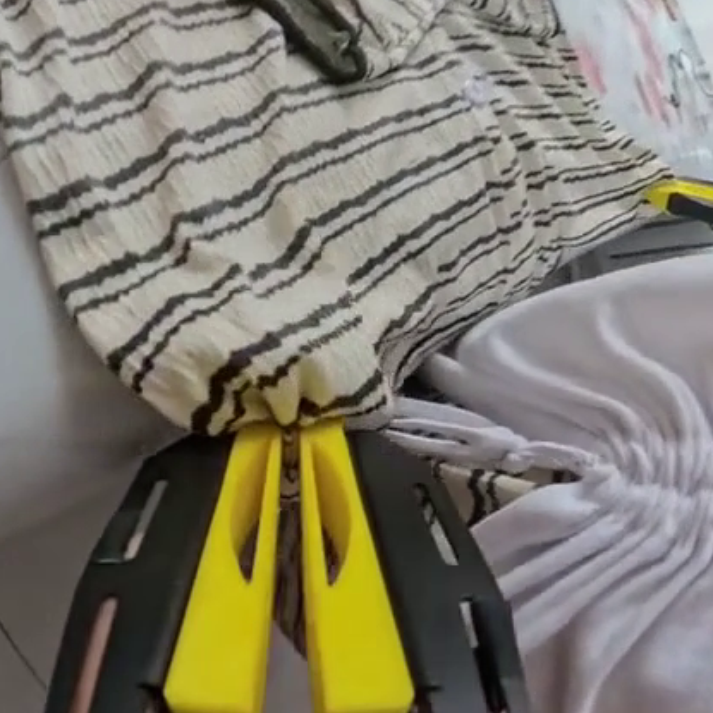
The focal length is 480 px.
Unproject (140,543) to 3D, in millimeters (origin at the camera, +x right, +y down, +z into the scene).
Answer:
(-38, 33, 75)

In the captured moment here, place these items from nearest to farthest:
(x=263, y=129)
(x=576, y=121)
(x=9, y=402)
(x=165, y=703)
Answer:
(x=165, y=703) < (x=9, y=402) < (x=263, y=129) < (x=576, y=121)

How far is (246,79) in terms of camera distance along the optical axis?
189 millimetres

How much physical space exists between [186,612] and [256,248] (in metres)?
0.14

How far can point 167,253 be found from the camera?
157mm

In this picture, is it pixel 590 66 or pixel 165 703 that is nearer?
pixel 165 703

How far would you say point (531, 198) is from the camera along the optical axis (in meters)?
0.34

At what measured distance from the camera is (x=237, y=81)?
187 millimetres

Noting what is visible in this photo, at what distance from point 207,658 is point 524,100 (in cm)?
42.3

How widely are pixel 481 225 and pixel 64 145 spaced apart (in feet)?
0.74

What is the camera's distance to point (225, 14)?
18.8cm

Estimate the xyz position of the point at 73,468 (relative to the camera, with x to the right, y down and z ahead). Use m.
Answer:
(-0.099, 0.037, 0.147)

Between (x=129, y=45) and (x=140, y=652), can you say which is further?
(x=129, y=45)

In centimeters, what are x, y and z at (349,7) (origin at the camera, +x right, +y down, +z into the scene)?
(0.1, -19.3, 23.2)

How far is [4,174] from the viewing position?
12.6 cm

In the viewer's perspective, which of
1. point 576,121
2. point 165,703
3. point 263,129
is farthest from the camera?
point 576,121

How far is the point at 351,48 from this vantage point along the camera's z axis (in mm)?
223

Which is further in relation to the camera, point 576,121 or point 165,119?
point 576,121

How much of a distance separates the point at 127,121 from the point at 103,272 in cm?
6.0

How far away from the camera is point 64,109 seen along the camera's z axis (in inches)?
5.31

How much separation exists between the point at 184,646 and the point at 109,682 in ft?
0.04

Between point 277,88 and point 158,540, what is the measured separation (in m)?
0.19

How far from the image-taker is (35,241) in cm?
13.2
